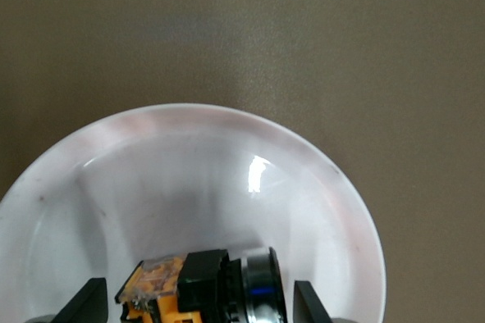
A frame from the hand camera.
(1) If I poke the pink plate at <166, 138> on its left side, will it slide toward the centre of the photo? Answer in JSON.
Solution: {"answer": "yes"}
(2) In a list sorted by decreasing x-coordinate, would an object exactly at the image centre come before or after the pink plate at <166, 138>? Answer in JSON.
Solution: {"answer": "before"}
